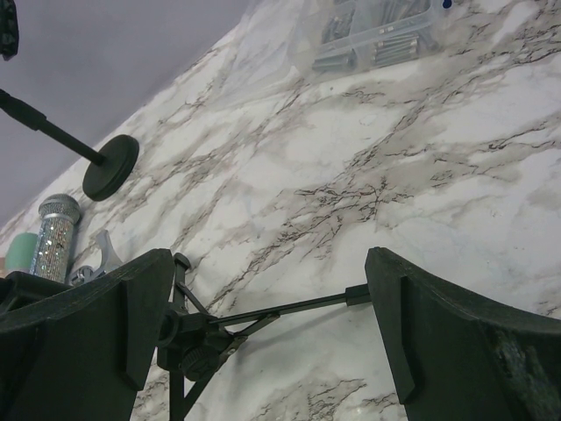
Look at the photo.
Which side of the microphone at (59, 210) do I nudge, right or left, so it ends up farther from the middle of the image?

Right.

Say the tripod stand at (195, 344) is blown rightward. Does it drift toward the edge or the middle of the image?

The middle.

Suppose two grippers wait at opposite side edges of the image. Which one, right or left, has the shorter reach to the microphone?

Left.

